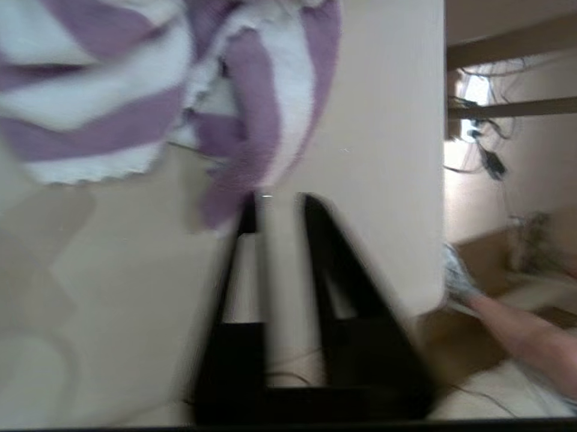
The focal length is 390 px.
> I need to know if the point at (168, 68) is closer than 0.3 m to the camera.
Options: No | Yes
Yes
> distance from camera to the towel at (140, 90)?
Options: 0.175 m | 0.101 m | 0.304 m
0.175 m
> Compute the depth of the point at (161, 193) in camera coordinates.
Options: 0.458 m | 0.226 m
0.226 m
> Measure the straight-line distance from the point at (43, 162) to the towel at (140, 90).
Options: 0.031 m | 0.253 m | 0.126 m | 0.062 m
0.062 m
